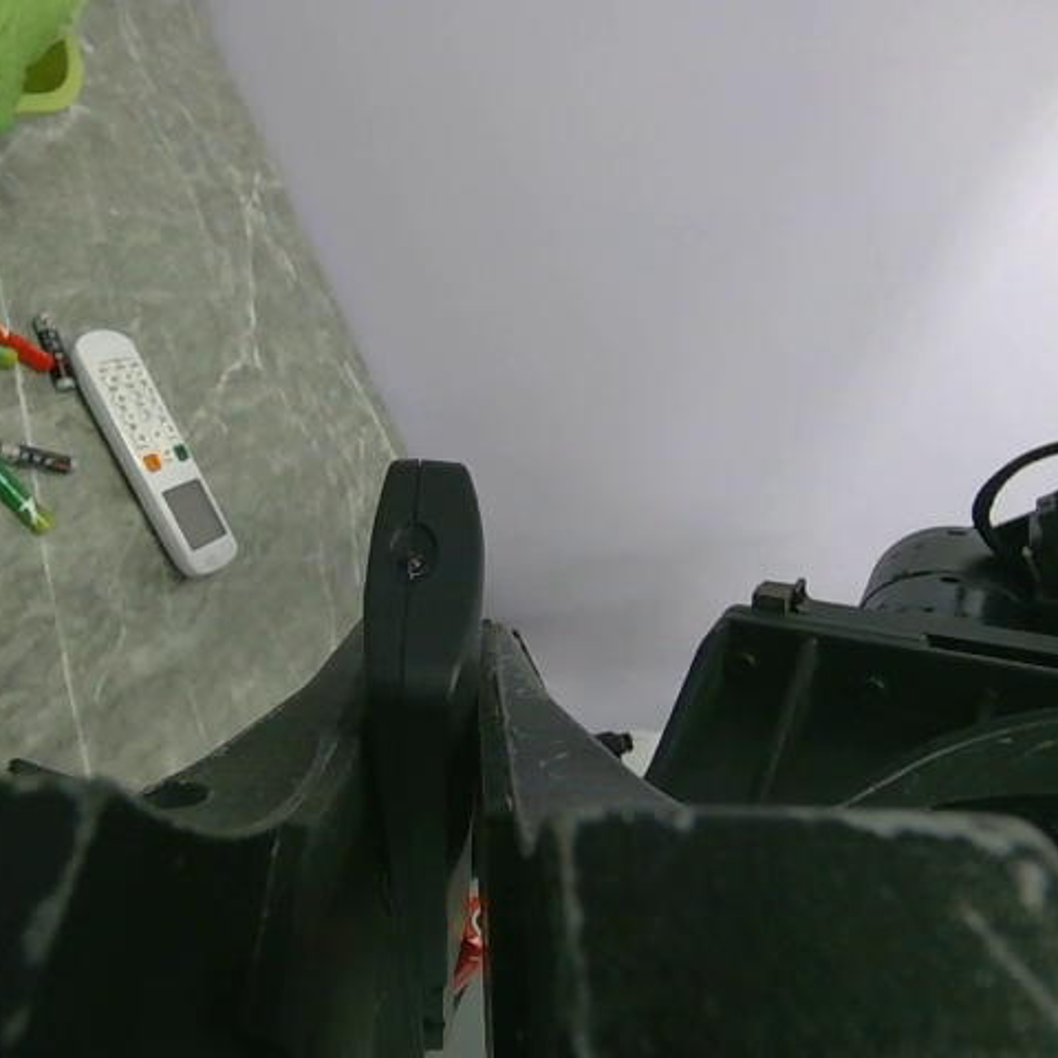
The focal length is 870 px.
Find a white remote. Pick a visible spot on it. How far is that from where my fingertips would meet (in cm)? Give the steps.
Where the fingertips would meet: at (441, 637), depth ≈ 14.9 cm
White remote: at (122, 397), depth ≈ 46.4 cm
Ahead = object depth - fingertip depth = 46.4 - 14.9 = 31.5 cm
Right of the fingertips ≈ -18.5 cm
Down from the fingertips ≈ -9.1 cm
Total distance = √(ahead² + right² + down²) = √(31.5² + (-18.5)² + (-9.1)²) = 37.6 cm
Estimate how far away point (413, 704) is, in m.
0.096
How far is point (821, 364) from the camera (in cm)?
73.4
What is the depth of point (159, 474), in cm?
47.0
